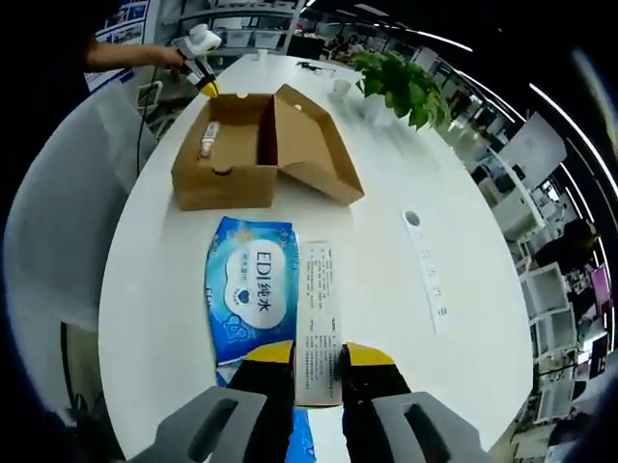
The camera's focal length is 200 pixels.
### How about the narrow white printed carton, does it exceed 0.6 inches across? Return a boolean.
True

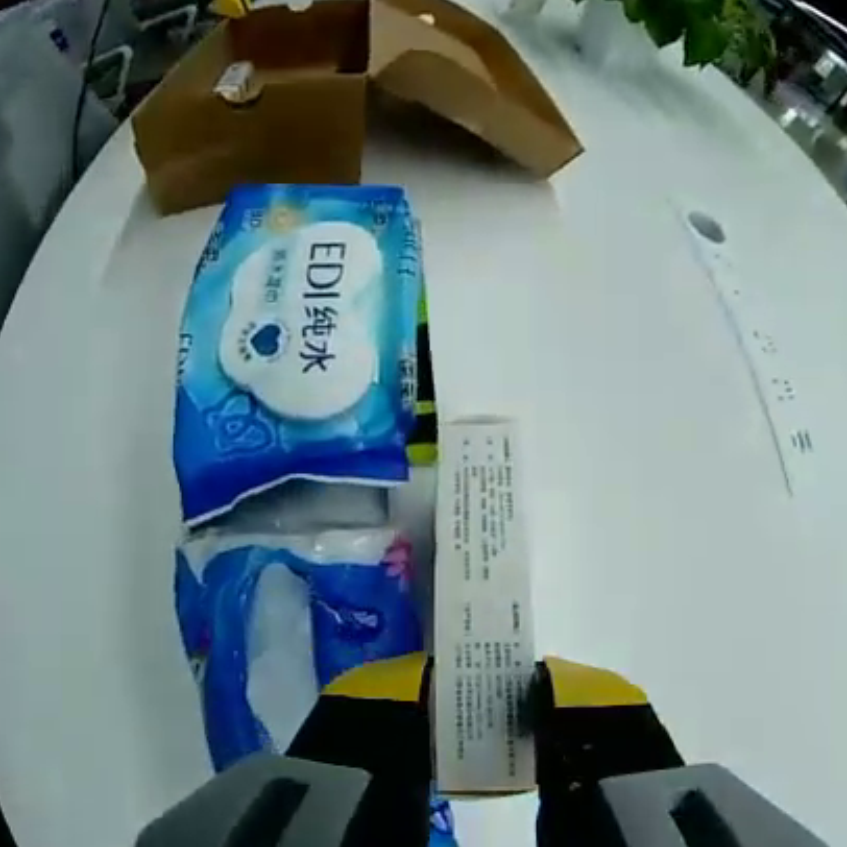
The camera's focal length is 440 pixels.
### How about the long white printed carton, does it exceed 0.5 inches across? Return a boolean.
True

